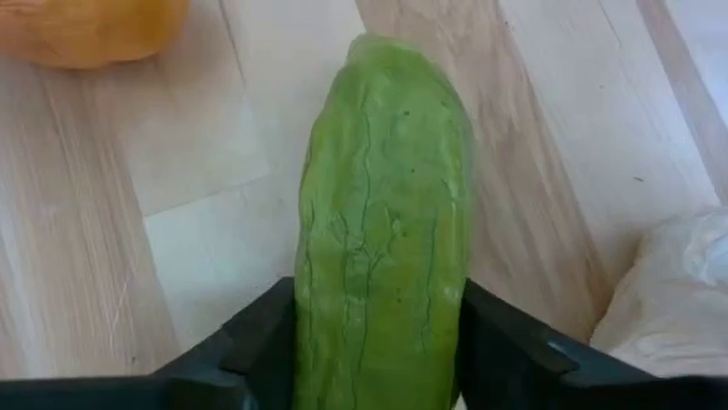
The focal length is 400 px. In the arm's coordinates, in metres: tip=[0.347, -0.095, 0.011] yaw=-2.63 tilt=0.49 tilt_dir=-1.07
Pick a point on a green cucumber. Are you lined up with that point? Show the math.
Green cucumber: at (383, 224)
Going straight down, the gripper lands at: (372, 297)
Error right in the picture ≈ 0.000 m
Error up in the picture ≈ 0.016 m
Picture right, in the arm's axes = (cos(yaw), sin(yaw)) = (cos(-2.63), sin(-2.63)) = (-0.872, -0.490)
Picture up, in the arm's axes = (-sin(yaw), cos(yaw)) = (0.490, -0.872)
Move = error right × picture right + error up × picture up = 0.000 × (-0.872, -0.490) + 0.016 × (0.490, -0.872) = (0.008, -0.014) m
New position = tip + move = (0.347, -0.095) + (0.008, -0.014) = (0.355, -0.109) m
Length of the move = √(0.008² + (-0.014)²) = 0.016 m
Lined up (within 0.02 m)? 0.016 < 0.02, so yes
